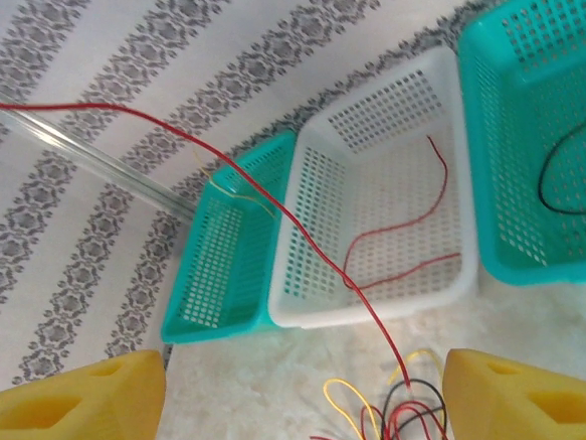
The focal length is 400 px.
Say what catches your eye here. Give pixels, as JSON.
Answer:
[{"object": "black cable", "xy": [573, 166]}]

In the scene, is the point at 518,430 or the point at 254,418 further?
the point at 254,418

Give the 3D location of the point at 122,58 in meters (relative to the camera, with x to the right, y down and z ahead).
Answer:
(-0.286, -0.269, 0.663)

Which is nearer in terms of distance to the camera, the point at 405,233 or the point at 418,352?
the point at 418,352

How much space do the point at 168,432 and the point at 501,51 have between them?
0.792 meters

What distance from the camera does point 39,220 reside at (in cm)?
78.1

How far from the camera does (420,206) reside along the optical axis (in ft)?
1.732

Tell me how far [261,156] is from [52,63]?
39.4cm

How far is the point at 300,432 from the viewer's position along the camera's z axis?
1.665ft

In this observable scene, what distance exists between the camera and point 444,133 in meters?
0.556

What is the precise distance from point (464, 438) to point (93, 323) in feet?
2.813

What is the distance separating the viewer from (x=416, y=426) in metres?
0.409

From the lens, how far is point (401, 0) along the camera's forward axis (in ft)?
1.697

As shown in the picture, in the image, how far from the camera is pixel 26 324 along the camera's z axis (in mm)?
720

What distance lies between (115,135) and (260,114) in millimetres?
330

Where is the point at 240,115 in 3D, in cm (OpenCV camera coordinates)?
(-9.7, -19.5, 73.8)

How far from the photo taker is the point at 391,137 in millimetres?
616

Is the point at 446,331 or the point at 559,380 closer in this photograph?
the point at 559,380
